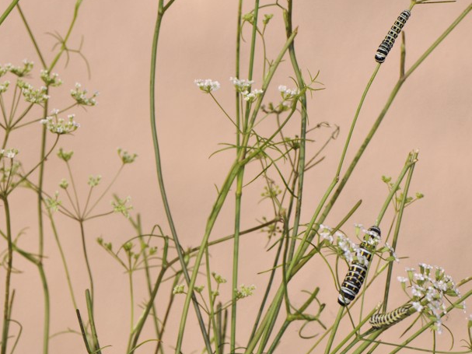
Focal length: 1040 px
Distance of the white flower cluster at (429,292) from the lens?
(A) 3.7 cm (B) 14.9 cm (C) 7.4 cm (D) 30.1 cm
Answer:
D
